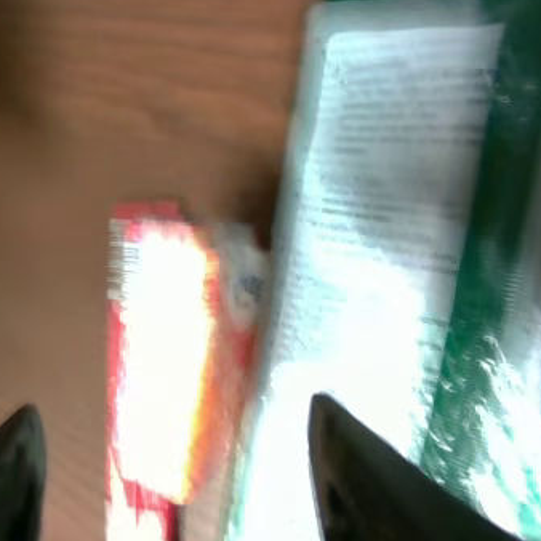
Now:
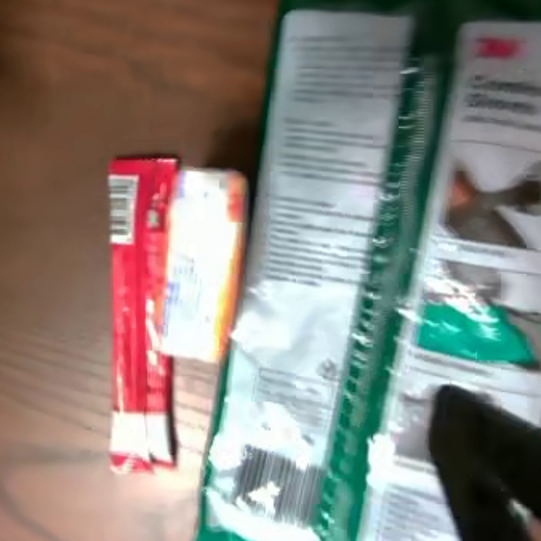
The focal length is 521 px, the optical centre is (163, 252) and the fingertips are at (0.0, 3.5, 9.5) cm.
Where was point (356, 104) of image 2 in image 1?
[419, 155]
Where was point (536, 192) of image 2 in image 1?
out of view
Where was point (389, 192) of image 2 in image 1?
[468, 285]
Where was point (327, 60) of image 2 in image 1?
[380, 96]
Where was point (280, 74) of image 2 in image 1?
[314, 115]
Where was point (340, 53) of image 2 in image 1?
[398, 86]
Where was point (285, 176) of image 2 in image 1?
[320, 254]
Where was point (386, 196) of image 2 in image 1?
[463, 290]
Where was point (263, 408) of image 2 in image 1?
out of view
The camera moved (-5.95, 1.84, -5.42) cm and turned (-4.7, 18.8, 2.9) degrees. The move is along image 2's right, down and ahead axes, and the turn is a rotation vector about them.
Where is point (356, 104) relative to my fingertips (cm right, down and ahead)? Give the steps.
Same point in image 1: (419, 155)
Lens distortion: small
Without the rotation = (419, 155) rotated by (4.7, -18.8, -2.9) degrees = (227, 113)
Parallax in x = 227 - 356 = -129 px
Pixels from centre = 227 - 163 = 64 px
Depth = (focal length * move right - pixels from centre * move ahead) / parallax = (521 * (-5.95) - 64 * (-5.42)) / (-129) = (-3099.95 - (-346.88)) / (-129) = -2753.07 / (-129) = 21.3 cm
Right of the camera = (x - centre x) * depth / focal length = (356 - 163) * 21.3 / 521 = 7.9 cm
Down from the camera = (y - centre y) * depth / focal length = (104 - 252) * 21.3 / 521 = -6.1 cm
Offset = (right, down, depth) - fingertips = (7.9, -6.1, 21.3) - (0.0, 3.5, 9.5) = (7.9, -9.6, 11.8) cm
Between the fingers? no
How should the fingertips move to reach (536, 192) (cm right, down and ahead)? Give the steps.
Same point in image 1: out of view, so can't triangulate
Estimated depth ≈ 19.8 cm
Right of the camera ≈ 14.4 cm
Down from the camera ≈ -2.3 cm
Offset = (right, down, depth) - fingertips = (14.4, -2.3, 19.8) - (0.0, 3.5, 9.5) = (14.4, -5.8, 10.3) cm
Between the fingers? no
